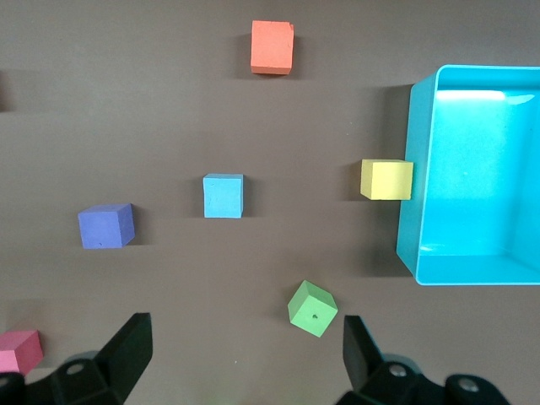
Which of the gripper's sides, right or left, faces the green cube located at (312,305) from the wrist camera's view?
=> Right.
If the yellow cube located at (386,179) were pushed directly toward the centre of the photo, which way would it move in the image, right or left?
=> Left.
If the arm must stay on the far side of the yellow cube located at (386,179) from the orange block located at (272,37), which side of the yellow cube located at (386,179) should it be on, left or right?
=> Right.
